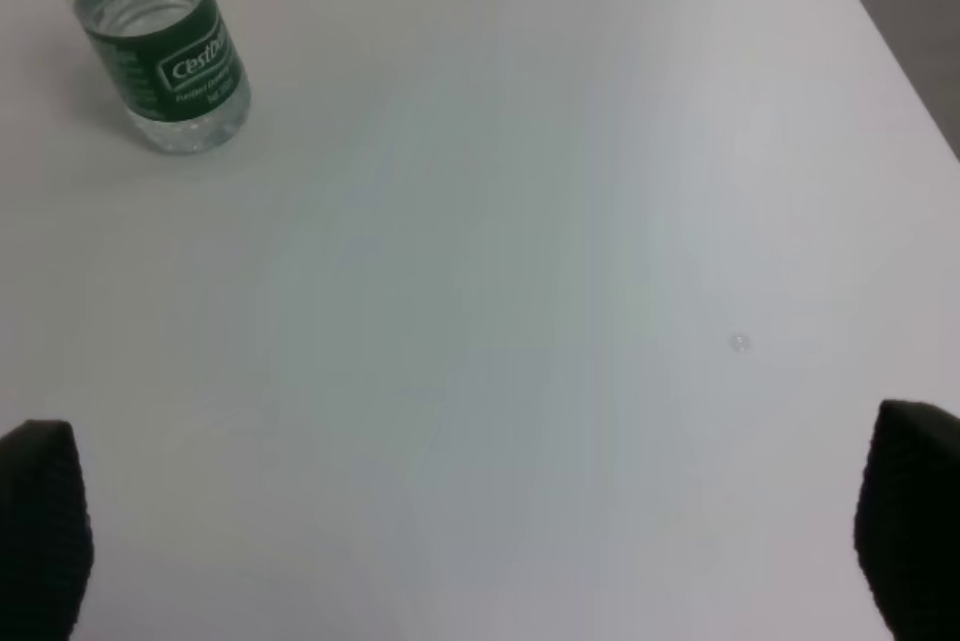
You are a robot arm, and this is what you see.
To point the jaws dead-on at the bottle at [156, 46], how much should they move horizontally and vertically in the gripper's own frame?
13.0cm left, then 0.2cm up
What's the camera's distance to the bottle at [156, 46]?
41.8cm
